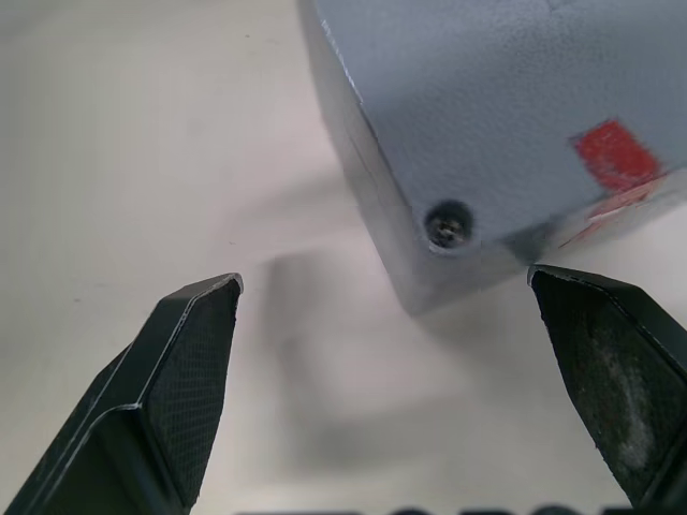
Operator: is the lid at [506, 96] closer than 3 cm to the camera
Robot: Nope
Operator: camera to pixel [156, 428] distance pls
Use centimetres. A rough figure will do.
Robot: Approximately 6 cm
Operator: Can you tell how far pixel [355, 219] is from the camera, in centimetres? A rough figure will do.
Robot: Approximately 13 cm
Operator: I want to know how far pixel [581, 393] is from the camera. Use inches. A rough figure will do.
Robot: Approximately 3 in
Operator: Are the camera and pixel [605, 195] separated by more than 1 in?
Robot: Yep
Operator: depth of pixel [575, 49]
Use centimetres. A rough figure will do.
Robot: Approximately 8 cm
